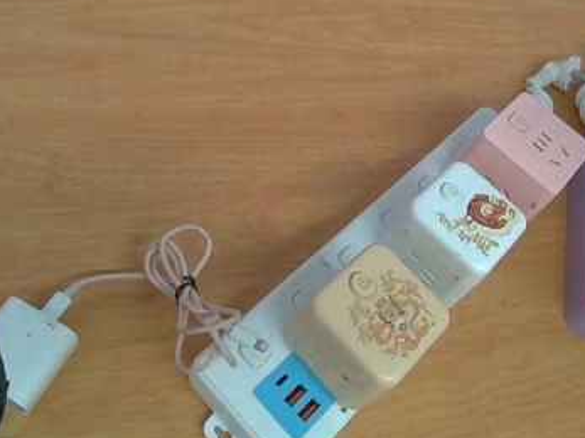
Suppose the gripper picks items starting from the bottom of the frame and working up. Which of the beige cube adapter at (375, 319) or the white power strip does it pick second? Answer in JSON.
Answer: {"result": "the beige cube adapter"}
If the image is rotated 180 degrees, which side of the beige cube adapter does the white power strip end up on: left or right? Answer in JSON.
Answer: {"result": "right"}
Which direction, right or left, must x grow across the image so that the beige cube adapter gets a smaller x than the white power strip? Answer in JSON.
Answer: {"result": "left"}
